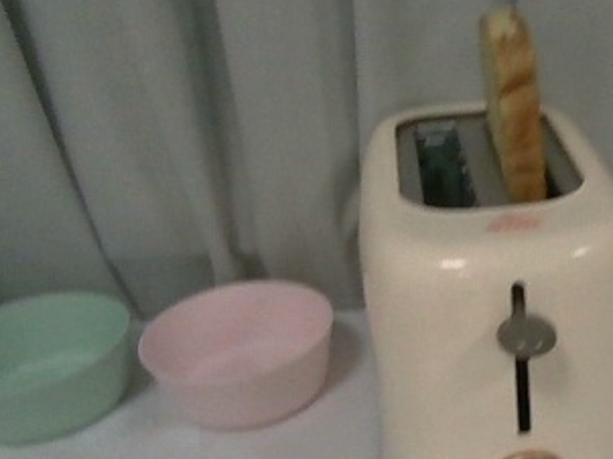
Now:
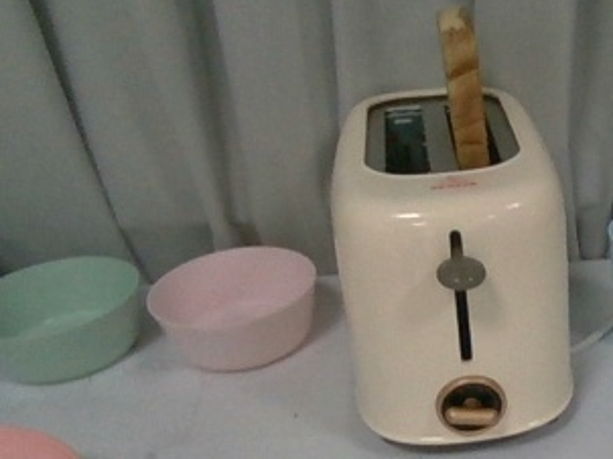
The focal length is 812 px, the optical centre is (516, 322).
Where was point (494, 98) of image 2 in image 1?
[543, 116]
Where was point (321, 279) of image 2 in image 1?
[339, 316]
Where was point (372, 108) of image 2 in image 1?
[401, 126]
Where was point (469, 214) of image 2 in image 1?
[530, 261]
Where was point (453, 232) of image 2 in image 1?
[515, 285]
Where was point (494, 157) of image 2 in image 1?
[551, 188]
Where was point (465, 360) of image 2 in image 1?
[523, 432]
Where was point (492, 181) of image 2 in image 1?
[555, 222]
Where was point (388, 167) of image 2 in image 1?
[426, 199]
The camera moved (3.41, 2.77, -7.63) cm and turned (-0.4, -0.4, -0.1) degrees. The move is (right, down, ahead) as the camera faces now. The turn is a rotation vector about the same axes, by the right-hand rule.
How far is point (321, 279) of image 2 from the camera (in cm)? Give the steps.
In image 1: (339, 316)
Lens distortion: small
With the camera's turn undone = (339, 316) rotated by (0.4, 0.4, 0.1) degrees = (345, 310)
Shift in y = 310 - 279 = 31 px
Pixels from centre = 310 - 322 = -12 px
Depth = (focal length * move down - pixels from centre * move ahead) / shift = (812 * 2.77 - (-12) * (-7.63)) / 31 = (2249.24 - 91.56) / 31 = 2157.68 / 31 = 69.6 cm
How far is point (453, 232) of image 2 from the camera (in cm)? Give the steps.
In image 1: (515, 285)
Lens distortion: small
With the camera's turn undone = (515, 285) rotated by (0.4, 0.4, 0.1) degrees = (521, 279)
Shift in x = 521 - 453 = 68 px
Pixels from centre = 521 - 516 = 5 px
Depth = (focal length * move right - pixels from centre * move ahead) / shift = (812 * 3.41 - 5 * (-7.63)) / 68 = (2768.92 - (-38.15)) / 68 = 2807.07 / 68 = 41.3 cm
